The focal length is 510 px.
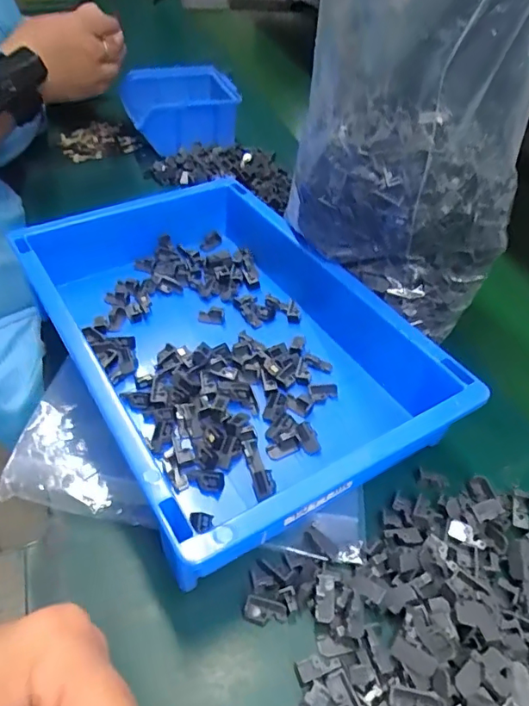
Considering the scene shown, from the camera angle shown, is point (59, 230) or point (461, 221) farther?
point (59, 230)

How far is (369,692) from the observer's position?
0.825 ft

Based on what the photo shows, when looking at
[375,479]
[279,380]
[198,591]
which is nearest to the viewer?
[198,591]

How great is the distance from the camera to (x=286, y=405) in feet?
1.180

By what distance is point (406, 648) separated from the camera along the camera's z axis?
25.8cm

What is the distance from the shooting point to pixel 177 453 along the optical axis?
12.91 inches

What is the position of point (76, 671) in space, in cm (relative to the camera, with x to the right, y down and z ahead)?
(-5.1, 8.6, 13.4)

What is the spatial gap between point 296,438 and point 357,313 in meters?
0.148

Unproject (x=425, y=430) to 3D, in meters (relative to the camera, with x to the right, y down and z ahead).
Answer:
(0.091, 0.044, 0.297)

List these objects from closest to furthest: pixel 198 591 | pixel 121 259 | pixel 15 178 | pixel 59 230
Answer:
1. pixel 198 591
2. pixel 59 230
3. pixel 121 259
4. pixel 15 178

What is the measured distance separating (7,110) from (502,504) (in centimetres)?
54.7

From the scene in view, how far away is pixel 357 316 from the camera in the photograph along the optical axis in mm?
441

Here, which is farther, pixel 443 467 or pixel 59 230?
pixel 59 230

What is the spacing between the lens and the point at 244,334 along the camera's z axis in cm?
40.0

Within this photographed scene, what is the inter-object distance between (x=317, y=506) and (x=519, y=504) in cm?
13.5

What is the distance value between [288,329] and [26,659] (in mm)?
312

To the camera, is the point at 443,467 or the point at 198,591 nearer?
the point at 198,591

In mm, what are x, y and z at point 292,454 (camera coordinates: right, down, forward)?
(18, 67, 338)

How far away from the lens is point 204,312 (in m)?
0.427

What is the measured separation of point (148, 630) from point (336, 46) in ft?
1.319

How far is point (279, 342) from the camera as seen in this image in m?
0.405

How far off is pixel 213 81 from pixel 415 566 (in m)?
0.678

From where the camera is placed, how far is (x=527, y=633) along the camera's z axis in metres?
0.280
